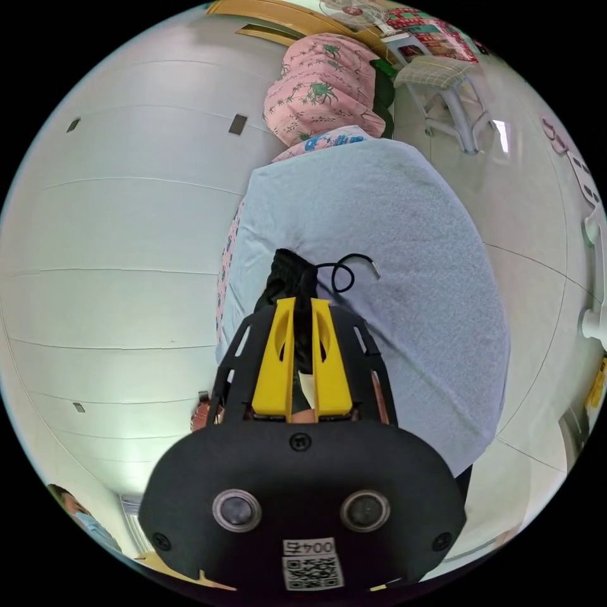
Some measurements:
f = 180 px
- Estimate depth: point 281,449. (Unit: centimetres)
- 4.3 cm
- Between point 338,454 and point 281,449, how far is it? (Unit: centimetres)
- 1.7 cm
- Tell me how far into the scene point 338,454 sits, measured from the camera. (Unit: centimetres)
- 4.1 cm
